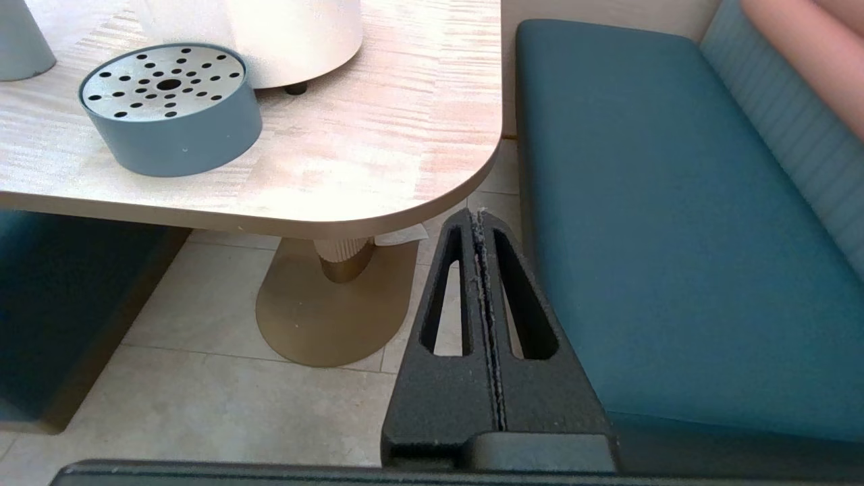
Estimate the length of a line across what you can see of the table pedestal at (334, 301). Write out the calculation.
Real span: about 38.2 cm
Endpoints: (258, 296), (407, 307)
Span in the image = sqrt((407 - 258)^2 + (307 - 296)^2) = 149 px
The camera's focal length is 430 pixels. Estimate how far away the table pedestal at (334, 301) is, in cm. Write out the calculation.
Distance = focal length * real span / span in the image = 430 * 38.2 / 149 = 110.2 cm
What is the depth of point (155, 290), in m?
1.107
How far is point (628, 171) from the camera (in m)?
0.797
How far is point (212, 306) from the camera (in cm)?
108.7
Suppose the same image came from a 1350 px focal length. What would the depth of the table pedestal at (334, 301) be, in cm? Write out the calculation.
Distance = focal length * real span / span in the image = 1350 * 38.2 / 149 = 346.1 cm
